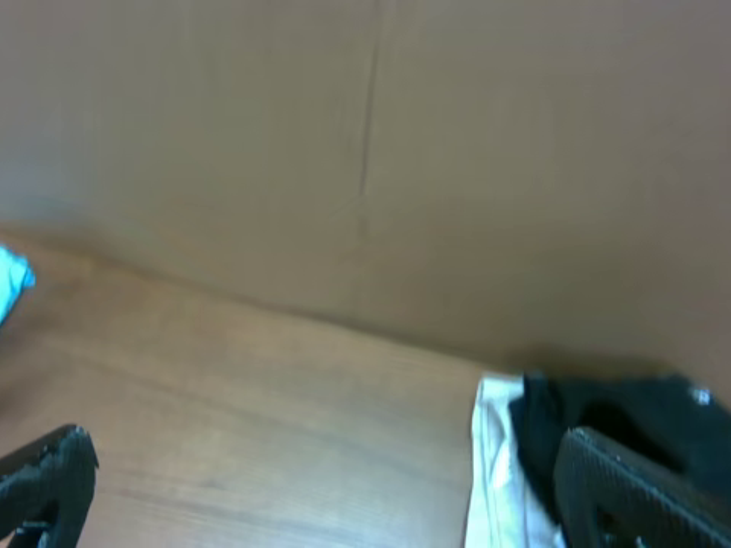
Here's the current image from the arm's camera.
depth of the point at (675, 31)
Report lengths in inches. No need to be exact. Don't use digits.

Thirteen inches.

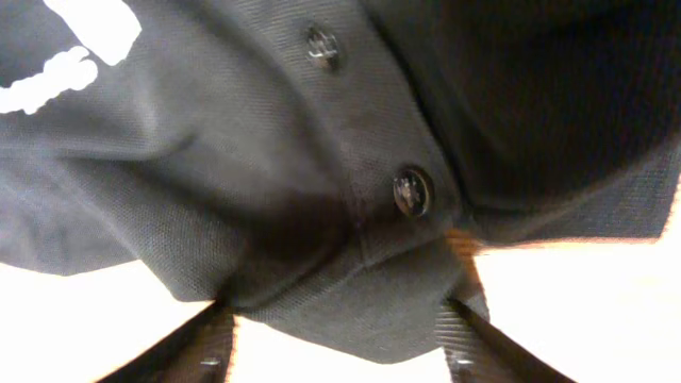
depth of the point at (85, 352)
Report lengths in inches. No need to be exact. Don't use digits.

Eight inches.

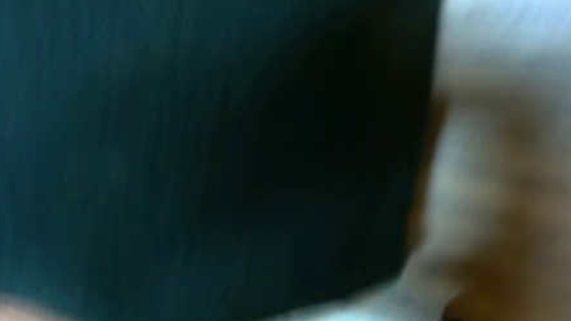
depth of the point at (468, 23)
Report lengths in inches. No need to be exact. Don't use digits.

Three inches.

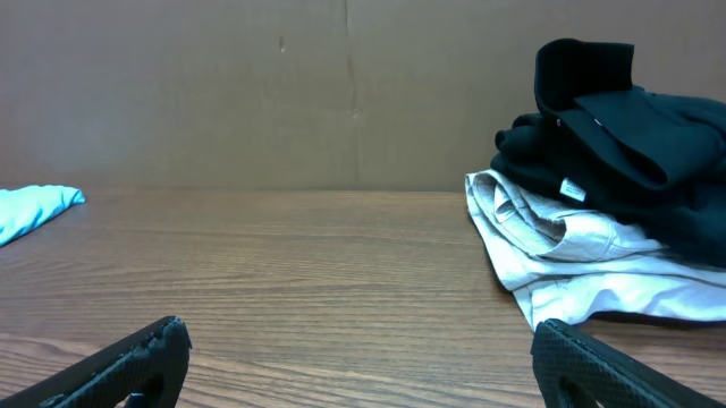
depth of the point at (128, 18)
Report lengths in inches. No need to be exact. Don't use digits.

Twenty-two inches.

